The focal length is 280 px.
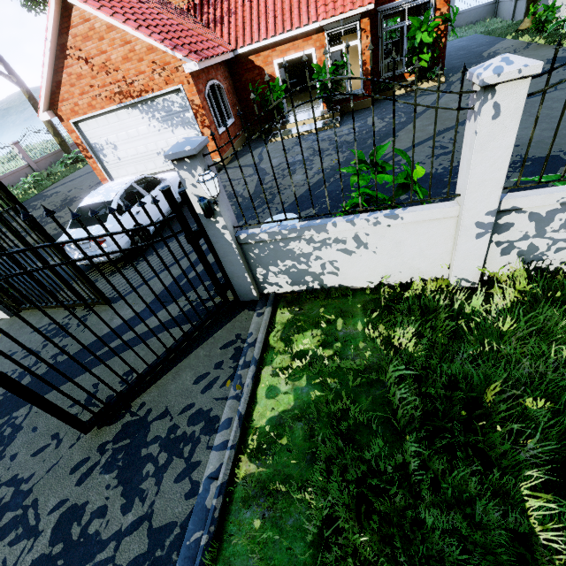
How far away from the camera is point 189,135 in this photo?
10.8 m

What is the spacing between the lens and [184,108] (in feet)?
33.4

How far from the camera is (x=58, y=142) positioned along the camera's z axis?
20188 millimetres

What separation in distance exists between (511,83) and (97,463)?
586 centimetres

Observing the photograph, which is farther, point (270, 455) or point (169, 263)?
point (169, 263)

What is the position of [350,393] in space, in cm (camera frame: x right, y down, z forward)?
(80, 131, 333)

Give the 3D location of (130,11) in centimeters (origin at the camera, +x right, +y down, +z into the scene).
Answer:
(-499, -886, 925)

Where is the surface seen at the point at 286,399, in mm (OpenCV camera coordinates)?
(38, 1431, 3482)

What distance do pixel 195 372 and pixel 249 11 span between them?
1445 cm

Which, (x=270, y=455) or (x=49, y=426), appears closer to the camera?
(x=270, y=455)

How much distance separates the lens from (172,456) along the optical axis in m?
3.28

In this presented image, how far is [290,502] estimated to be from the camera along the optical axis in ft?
8.86

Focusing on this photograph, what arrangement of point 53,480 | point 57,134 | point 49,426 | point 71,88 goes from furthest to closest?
point 57,134 → point 71,88 → point 49,426 → point 53,480

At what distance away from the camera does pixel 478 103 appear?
2668 millimetres

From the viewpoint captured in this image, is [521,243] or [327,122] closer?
[521,243]

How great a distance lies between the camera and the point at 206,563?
2.48 meters

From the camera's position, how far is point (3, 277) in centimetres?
268

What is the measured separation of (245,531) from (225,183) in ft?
30.5

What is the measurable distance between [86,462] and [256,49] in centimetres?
1452

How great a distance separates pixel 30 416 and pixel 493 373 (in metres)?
6.14

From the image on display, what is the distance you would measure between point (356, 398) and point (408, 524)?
3.85 feet

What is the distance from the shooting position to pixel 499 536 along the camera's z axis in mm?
2043

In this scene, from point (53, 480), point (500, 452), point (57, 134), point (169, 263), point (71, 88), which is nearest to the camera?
point (500, 452)
